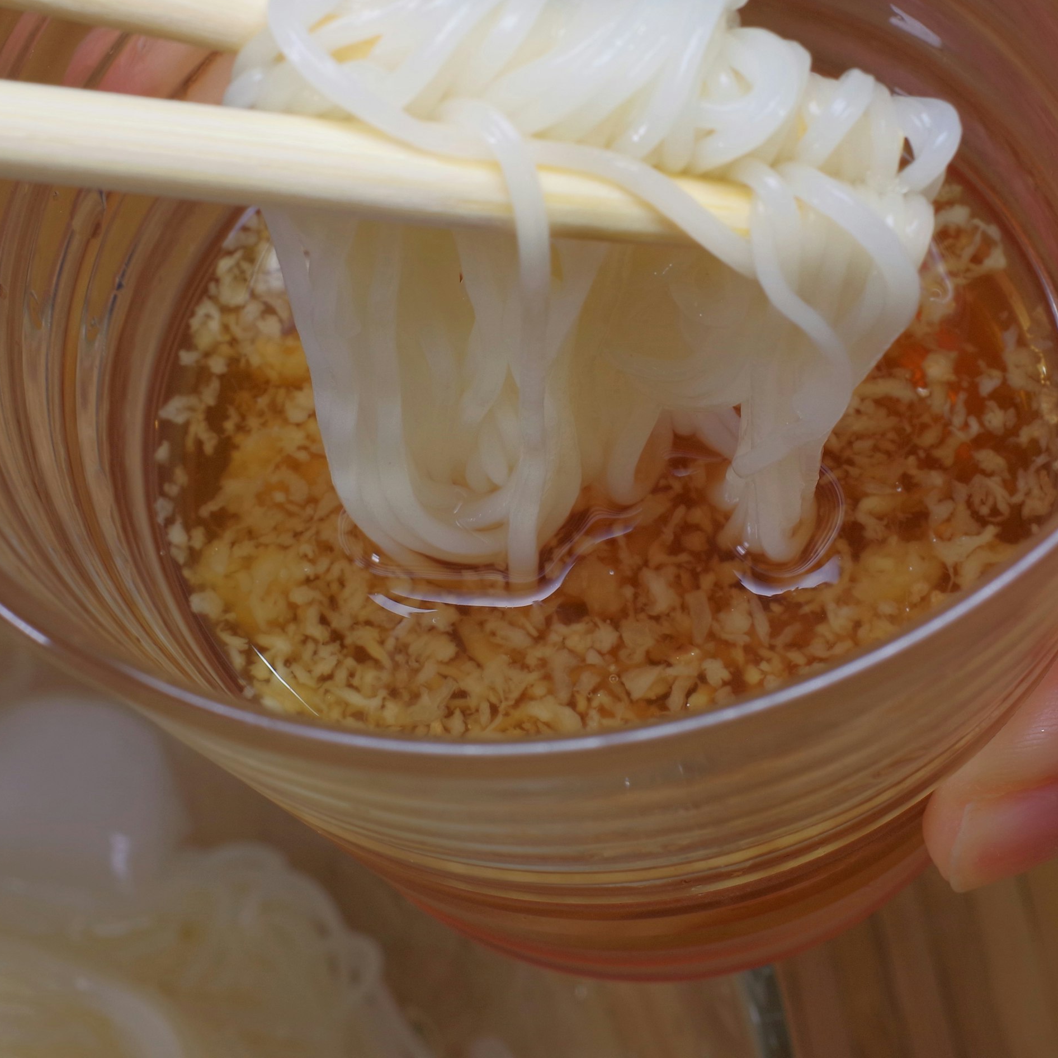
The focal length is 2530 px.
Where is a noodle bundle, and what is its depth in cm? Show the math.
Position in the image: (586, 320)
Opposite edges: (226, 102), (908, 314)
Apparent size = √((908 - 226)² + (314 - 102)²) = 714 px
Real size ≈ 3.9 cm
Distance = focal length · real size / apparent size = 2530 · 3.9 / 714 = 13.8 cm
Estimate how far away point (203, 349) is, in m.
0.165
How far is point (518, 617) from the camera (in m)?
0.152
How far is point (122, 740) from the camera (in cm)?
18.6
